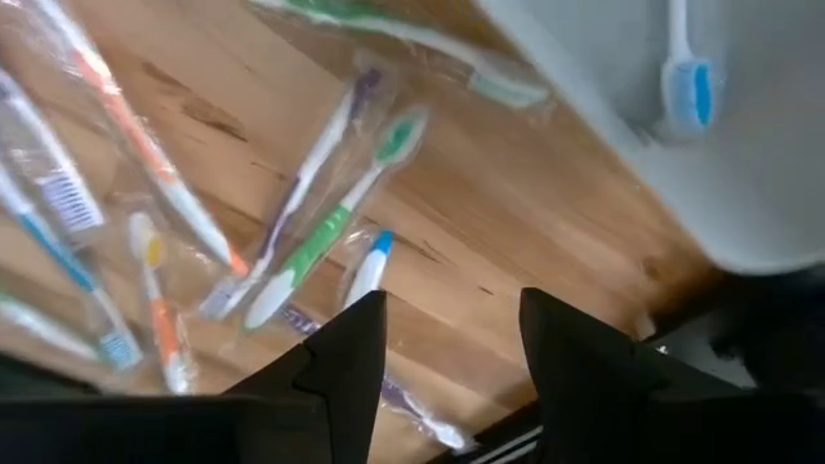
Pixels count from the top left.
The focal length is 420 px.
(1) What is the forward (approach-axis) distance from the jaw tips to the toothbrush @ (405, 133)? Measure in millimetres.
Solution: roughly 97 mm
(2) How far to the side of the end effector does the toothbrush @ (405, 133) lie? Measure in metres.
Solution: left by 0.018 m
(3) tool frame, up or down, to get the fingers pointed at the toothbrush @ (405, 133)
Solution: up
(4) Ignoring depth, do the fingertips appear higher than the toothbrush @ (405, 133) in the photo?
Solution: no
